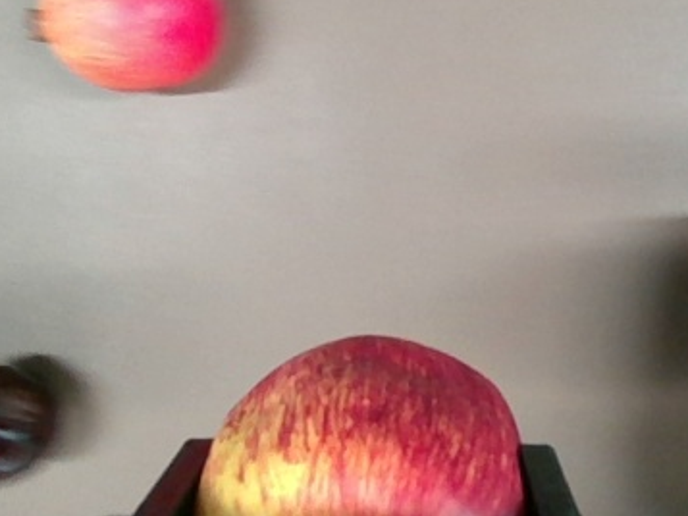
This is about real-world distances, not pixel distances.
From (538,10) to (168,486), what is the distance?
1.025ft

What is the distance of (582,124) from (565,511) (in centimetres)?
28.6

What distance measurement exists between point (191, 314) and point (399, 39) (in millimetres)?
184

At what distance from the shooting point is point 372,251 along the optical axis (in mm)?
398

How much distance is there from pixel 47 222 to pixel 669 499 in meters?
0.37

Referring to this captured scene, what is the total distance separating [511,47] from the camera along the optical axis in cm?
37.4

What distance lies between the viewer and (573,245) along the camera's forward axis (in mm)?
387

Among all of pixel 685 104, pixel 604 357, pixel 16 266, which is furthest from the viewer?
pixel 16 266

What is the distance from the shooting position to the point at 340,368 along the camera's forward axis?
0.14 meters

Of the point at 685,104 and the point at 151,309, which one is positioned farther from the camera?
the point at 151,309

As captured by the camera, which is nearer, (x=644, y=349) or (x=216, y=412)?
(x=644, y=349)

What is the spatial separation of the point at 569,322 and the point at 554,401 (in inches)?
1.75

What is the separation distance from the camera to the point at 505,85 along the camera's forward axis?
14.86 inches

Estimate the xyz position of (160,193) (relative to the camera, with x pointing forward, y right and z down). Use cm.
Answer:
(40.6, -9.6, -3.5)

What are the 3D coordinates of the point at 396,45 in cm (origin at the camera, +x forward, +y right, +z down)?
(38.0, 2.7, -11.0)

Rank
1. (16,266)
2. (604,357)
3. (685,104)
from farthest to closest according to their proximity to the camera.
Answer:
1. (16,266)
2. (604,357)
3. (685,104)

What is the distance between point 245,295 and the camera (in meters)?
0.41

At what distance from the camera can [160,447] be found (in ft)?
1.40

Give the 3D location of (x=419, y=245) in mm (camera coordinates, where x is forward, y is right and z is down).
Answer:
(395, 40, -7)

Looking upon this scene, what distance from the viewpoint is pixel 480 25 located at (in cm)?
37.4

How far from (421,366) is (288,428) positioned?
0.03 metres

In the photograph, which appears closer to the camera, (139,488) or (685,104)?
(685,104)

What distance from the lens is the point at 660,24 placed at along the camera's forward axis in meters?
0.36
